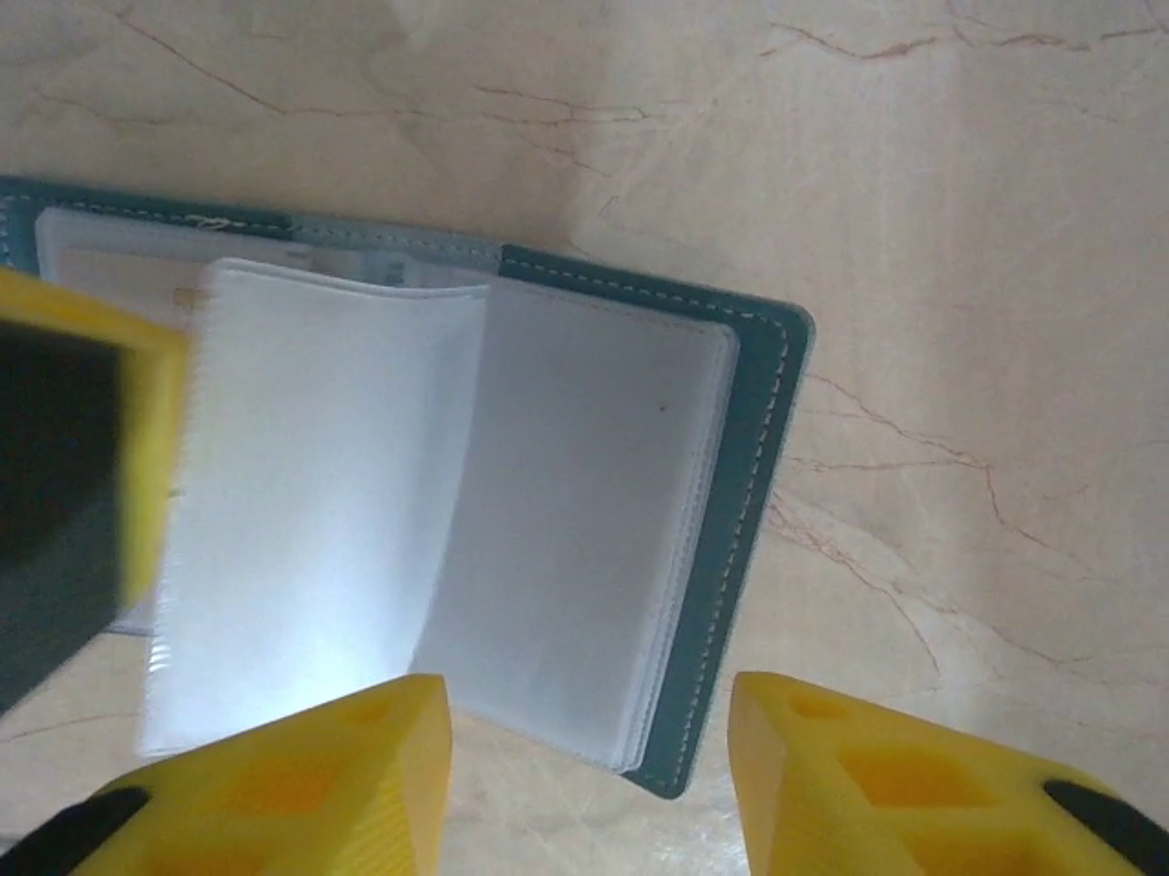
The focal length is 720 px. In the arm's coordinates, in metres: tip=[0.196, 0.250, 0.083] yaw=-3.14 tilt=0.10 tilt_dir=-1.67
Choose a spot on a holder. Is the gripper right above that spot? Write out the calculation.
Holder: pixel (757, 475)
Going straight down, the gripper lands at: (583, 537)
Gap right in the image ~ 0.031 m
Gap up in the image ~ 0.015 m
Image right, in the arm's axes = (cos(yaw), sin(yaw)) = (cos(-3.14), sin(-3.14)) = (-1.000, -0.002)
Image up, in the arm's axes = (-sin(yaw), cos(yaw)) = (0.002, -1.000)
Move = gap right * image right + gap up * image up = 0.031 * (-1.000, -0.002) + 0.015 * (0.002, -1.000) = (-0.031, -0.015) m
Goal = tip + move = (0.196, 0.250) + (-0.031, -0.015) = (0.165, 0.235) m
Distance to move = sqrt((-0.031)**2 + (-0.015)**2) = 0.034 m
Lined up (within 0.02 m)? 0.034 >= 0.02, so no
